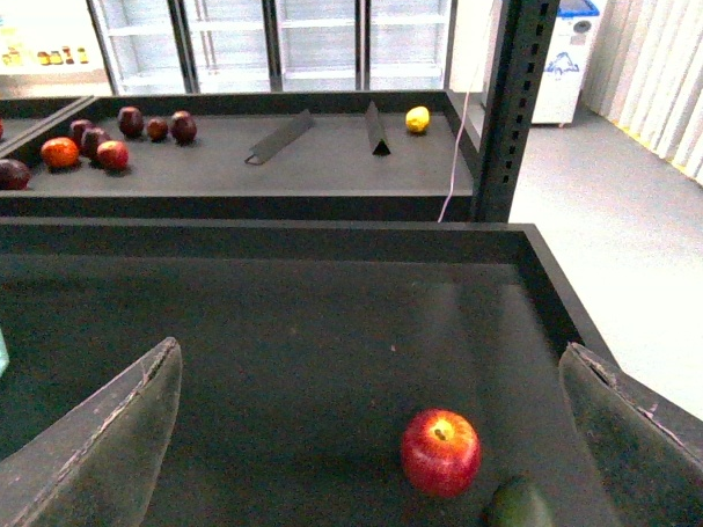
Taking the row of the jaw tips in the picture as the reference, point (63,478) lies below it.
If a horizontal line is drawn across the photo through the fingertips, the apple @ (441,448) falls below it.
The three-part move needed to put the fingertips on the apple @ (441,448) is 10 cm to the right, 32 cm down and 22 cm forward.
